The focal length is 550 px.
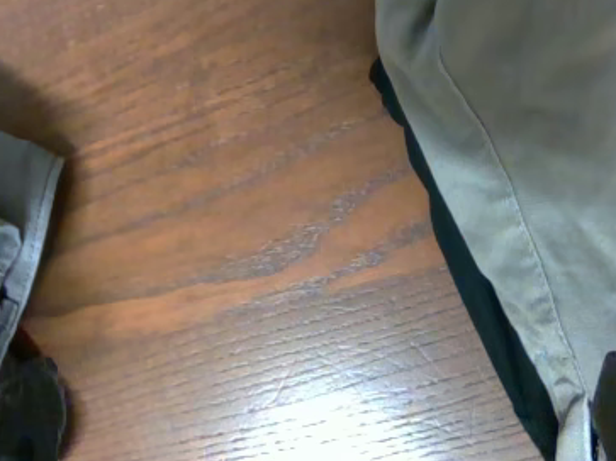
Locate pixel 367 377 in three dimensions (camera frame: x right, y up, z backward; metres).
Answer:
(0.024, -0.058, -0.221)

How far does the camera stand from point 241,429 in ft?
0.77

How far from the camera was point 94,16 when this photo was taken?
0.24 metres

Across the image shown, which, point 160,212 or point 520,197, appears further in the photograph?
point 160,212

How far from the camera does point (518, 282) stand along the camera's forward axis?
17.2 cm

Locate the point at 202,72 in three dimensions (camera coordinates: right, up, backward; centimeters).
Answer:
(-4.4, 6.6, -22.8)

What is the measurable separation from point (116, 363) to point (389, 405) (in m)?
0.12

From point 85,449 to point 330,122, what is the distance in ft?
0.59

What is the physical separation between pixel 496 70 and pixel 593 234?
0.185ft

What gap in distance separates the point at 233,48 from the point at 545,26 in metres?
0.12

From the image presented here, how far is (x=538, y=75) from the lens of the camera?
15.3 centimetres

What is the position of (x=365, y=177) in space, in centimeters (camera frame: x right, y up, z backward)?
(2.3, 2.1, -21.5)

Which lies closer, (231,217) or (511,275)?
(511,275)

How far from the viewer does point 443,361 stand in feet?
0.70

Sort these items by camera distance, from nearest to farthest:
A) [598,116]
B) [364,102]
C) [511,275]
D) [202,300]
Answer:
[598,116], [511,275], [364,102], [202,300]

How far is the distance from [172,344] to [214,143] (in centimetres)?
8.8

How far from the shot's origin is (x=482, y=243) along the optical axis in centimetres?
17.9

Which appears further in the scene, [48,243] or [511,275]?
[48,243]

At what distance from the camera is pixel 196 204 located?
0.23 m

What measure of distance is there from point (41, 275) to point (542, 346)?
210 millimetres

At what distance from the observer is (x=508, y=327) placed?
192 millimetres

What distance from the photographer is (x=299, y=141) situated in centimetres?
22.0

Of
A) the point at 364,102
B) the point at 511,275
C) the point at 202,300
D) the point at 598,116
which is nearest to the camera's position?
the point at 598,116
